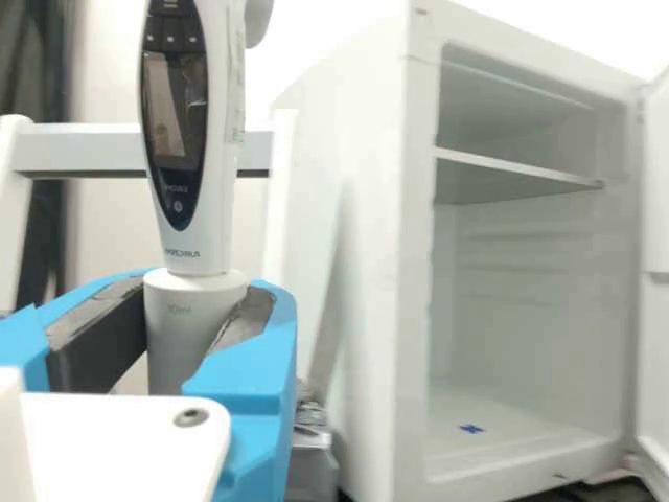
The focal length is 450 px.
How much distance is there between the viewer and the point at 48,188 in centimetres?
117.0

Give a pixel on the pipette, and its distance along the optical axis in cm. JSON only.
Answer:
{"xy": [214, 235], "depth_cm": 11.7}

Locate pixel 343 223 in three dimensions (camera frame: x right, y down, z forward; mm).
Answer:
(5, -27, 449)

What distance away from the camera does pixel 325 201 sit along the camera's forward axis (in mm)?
486

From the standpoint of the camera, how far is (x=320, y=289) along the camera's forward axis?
49.2cm

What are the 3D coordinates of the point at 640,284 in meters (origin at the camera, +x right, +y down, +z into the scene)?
(0.320, 0.036, 0.490)

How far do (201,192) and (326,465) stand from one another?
1.008ft

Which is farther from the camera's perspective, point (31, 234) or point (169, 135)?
point (31, 234)

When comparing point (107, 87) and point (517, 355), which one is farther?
point (107, 87)

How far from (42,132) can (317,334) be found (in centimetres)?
33.5

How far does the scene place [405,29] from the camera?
1.183 ft

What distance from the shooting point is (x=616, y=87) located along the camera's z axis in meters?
0.481

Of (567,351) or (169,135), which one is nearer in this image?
(169,135)

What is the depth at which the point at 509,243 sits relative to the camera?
628 mm

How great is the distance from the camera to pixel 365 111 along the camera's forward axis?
16.19 inches

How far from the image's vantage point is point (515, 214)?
2.034ft

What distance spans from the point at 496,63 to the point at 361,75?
119 millimetres

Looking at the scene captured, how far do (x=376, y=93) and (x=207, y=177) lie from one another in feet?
1.032
